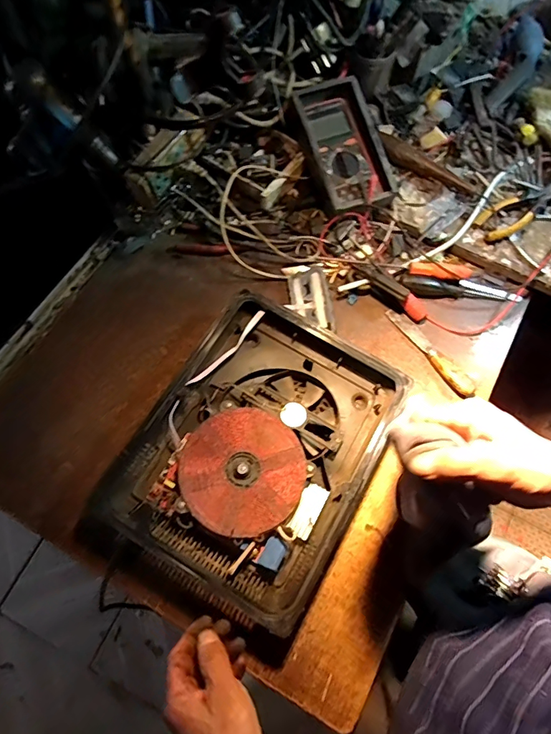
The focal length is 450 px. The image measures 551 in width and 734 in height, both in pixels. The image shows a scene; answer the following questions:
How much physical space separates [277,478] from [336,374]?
6.47 inches

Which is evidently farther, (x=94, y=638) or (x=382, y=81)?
(x=94, y=638)

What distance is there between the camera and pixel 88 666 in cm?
106.8

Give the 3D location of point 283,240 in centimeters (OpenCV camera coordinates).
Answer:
(1.3, -19.3, 68.5)

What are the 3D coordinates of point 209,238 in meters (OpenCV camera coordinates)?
(-0.101, -0.195, 0.680)

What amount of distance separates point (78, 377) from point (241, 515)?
0.29 meters

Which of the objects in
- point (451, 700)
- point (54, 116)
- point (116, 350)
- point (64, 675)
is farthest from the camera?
point (64, 675)

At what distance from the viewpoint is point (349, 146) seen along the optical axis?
0.67m

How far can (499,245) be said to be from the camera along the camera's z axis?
665 millimetres

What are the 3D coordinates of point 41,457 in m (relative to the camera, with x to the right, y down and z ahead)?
(-0.291, 0.113, 0.556)

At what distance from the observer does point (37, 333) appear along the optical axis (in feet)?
2.06

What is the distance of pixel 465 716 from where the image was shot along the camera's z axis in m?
0.34

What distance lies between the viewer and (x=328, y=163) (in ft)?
2.18

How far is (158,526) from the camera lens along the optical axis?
1.696ft

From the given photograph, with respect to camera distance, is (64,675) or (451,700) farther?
(64,675)

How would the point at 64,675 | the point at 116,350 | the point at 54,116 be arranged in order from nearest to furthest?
1. the point at 54,116
2. the point at 116,350
3. the point at 64,675

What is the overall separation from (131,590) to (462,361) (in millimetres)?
525

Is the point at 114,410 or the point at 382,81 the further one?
the point at 382,81

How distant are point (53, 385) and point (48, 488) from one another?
132 mm

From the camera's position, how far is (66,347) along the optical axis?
0.60 metres

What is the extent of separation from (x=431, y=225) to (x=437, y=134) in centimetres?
18.3

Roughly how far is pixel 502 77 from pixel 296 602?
878 mm

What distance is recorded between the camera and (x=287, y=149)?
72.9 centimetres
